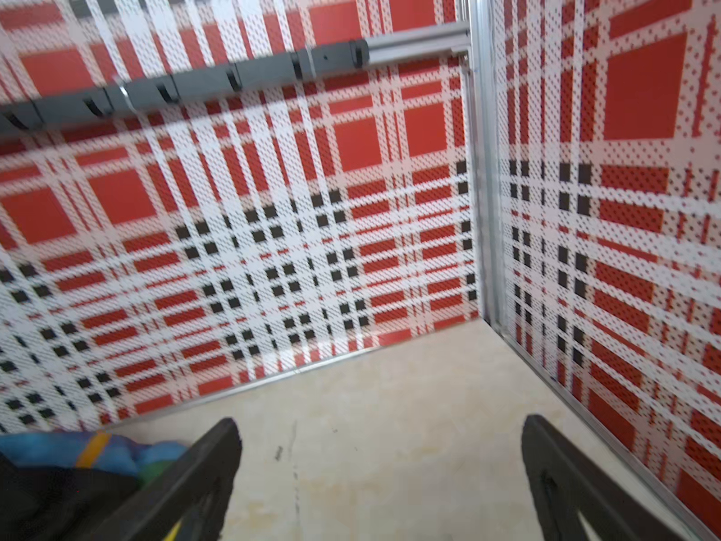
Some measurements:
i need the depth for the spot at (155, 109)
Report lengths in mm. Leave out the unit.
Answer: 443
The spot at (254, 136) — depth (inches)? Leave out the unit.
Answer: 18.5
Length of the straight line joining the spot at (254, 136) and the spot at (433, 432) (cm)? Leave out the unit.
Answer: 46.9
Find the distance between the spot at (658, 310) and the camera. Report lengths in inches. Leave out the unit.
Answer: 10.7
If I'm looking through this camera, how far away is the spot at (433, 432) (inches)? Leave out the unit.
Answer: 15.2
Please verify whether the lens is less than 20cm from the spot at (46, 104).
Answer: no
